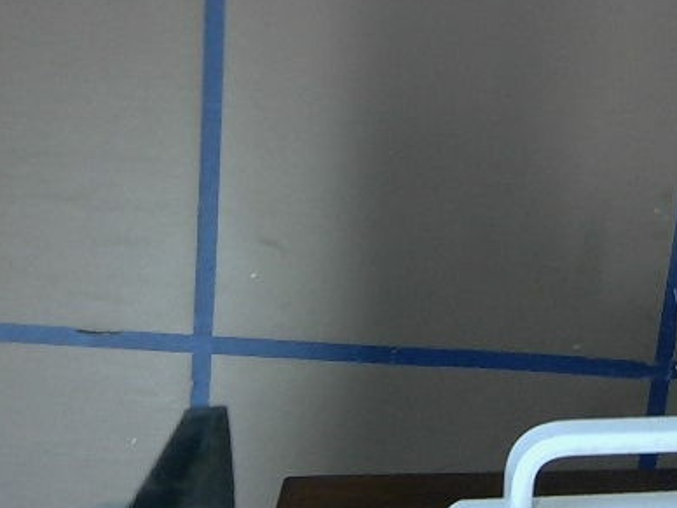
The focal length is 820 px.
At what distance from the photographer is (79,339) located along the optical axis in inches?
17.11

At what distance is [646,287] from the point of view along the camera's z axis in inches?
16.07

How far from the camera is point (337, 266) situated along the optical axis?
0.417m

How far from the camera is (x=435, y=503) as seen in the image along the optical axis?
292mm

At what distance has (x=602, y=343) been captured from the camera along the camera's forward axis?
41.7cm

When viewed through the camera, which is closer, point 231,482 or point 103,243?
point 231,482

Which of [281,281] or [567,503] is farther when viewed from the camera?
[281,281]

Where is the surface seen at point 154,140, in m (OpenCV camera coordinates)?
(-0.090, -0.056, 0.407)

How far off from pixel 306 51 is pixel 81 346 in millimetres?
190

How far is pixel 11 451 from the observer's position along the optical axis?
0.452 metres

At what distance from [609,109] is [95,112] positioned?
0.824 feet

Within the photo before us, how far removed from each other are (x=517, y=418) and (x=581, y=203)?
0.391 feet

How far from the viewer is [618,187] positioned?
397 millimetres

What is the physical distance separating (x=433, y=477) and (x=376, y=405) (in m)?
0.126

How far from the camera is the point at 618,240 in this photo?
1.324ft

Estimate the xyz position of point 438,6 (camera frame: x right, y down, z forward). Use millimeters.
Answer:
(48, -118, 382)

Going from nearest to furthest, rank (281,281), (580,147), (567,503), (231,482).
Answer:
(231,482)
(567,503)
(580,147)
(281,281)

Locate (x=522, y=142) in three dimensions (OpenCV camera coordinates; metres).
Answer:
(0.091, -0.055, 0.395)

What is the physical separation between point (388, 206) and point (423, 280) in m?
0.042

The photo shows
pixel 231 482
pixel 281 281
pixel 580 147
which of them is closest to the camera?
pixel 231 482

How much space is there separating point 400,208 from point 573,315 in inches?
4.15

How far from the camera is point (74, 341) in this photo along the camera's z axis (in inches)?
17.13

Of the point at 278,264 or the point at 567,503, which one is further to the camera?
the point at 278,264
